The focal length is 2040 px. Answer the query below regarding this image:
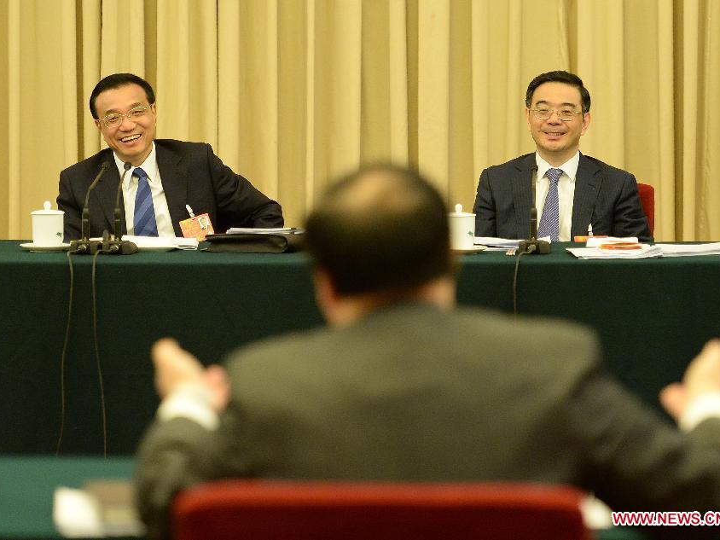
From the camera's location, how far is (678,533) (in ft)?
7.08

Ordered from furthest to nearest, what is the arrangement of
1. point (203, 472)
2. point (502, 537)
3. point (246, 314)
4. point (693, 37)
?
point (693, 37) > point (246, 314) > point (203, 472) > point (502, 537)

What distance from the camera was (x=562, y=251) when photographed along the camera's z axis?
5.92 metres

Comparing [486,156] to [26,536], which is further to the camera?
[486,156]

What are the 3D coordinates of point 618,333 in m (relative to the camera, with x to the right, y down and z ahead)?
(0.65, 0.16, 5.18)

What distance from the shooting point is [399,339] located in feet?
6.30

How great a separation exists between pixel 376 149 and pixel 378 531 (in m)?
8.90

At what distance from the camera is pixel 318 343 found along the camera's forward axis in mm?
1963

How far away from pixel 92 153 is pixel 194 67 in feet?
2.21

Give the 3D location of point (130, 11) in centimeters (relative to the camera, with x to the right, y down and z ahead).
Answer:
(-114, -128, 1014)

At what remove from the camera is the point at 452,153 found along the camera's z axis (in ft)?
34.5

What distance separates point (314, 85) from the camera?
10331 mm

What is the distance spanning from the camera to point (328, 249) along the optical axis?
200 cm

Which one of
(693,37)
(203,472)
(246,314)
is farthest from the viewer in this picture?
(693,37)

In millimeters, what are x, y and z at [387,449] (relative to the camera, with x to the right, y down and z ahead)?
(25, 163, 1860)

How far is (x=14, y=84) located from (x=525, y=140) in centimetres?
258

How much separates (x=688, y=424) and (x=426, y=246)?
0.39 m

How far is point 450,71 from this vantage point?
34.1 ft

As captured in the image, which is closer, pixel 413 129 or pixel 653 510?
pixel 653 510

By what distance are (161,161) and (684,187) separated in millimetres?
3510

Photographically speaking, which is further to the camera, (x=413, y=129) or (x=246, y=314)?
(x=413, y=129)

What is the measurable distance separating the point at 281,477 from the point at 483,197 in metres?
6.02

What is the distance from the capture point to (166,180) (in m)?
7.64
